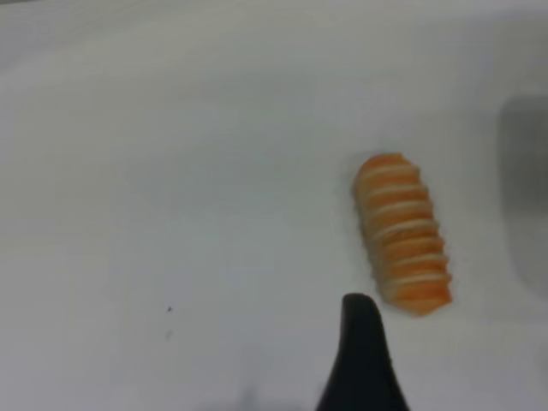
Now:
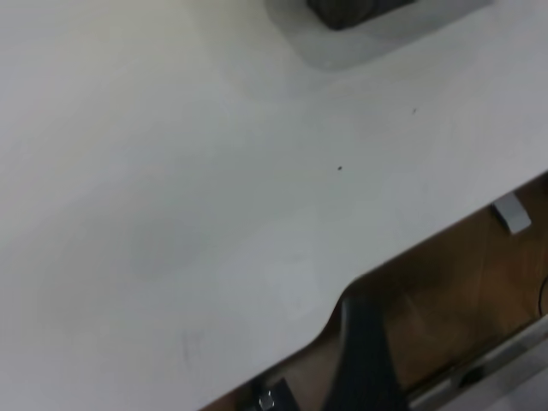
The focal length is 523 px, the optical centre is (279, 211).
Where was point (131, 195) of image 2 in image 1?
[295, 365]
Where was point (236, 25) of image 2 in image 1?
[447, 228]
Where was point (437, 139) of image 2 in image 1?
out of view
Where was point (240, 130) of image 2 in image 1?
[417, 338]
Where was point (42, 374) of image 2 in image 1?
out of view
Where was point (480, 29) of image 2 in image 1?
out of view
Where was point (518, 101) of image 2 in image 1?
out of view
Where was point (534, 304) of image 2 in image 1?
out of view
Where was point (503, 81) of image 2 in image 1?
out of view
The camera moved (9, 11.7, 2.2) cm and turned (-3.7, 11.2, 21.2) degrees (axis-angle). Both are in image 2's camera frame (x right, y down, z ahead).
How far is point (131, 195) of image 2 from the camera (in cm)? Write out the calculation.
Same point in image 1: (295, 365)
Lens distortion: small
With the camera's turn undone = (295, 365) rotated by (3.7, -11.2, -21.2) degrees = (243, 333)
Parallax in y = 333 - 195 = 138 px
Pixels from centre = 333 - 211 = 122 px
Depth = (focal length * move down - pixels from centre * move ahead) / parallax = (523 * 11.7 - 122 * 2.2) / 138 = (6119.1 - 268.4) / 138 = 5850.7 / 138 = 42.4 cm
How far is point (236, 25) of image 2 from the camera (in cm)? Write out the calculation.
Same point in image 1: (447, 228)
Lens distortion: small
With the camera's turn undone = (447, 228) rotated by (3.7, -11.2, -21.2) degrees = (331, 154)
Parallax in y = 154 - 25 = 129 px
Pixels from centre = 154 - 211 = -57 px
Depth = (focal length * move down - pixels from centre * move ahead) / parallax = (523 * 11.7 - (-57) * 2.2) / 129 = (6119.1 - (-125.4)) / 129 = 6244.5 / 129 = 48.4 cm
